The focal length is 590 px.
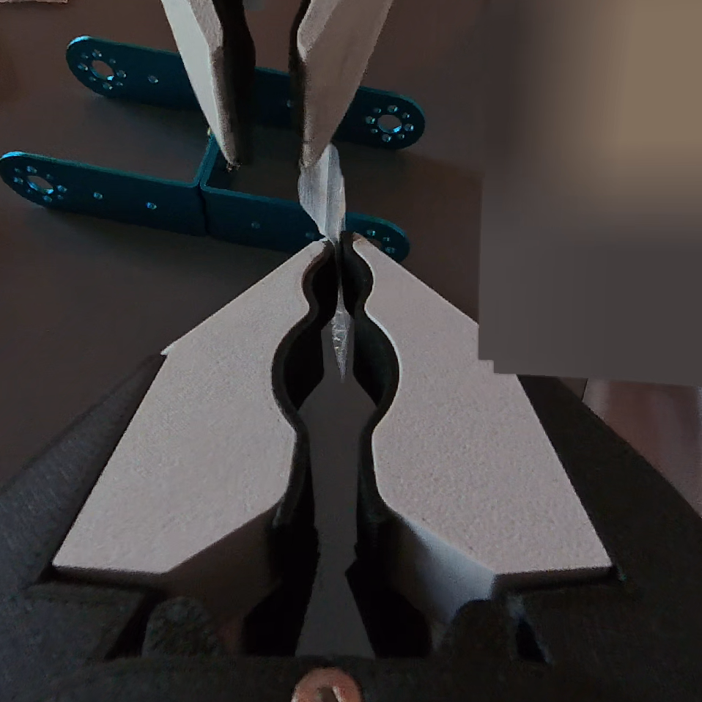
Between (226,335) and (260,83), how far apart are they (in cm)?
13.2

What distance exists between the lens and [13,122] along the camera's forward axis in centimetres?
20.4

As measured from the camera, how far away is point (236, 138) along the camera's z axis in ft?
0.419

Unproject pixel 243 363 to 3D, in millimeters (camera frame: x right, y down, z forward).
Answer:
(-17, 2, 94)

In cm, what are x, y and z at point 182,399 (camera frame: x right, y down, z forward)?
(-2.5, 0.7, 8.8)

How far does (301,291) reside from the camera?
0.111m

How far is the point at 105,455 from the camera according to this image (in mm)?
80

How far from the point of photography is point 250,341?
99 millimetres

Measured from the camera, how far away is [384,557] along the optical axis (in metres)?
0.076

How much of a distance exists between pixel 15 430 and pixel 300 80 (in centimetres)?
12.0

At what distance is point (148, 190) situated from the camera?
0.579 ft

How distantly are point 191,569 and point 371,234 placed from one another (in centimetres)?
12.9

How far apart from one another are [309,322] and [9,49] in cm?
20.5

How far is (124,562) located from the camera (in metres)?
0.068

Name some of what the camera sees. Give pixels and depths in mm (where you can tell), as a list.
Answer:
- blue metal bracket (113,193): 180 mm
- small clear plastic bag (324,193)
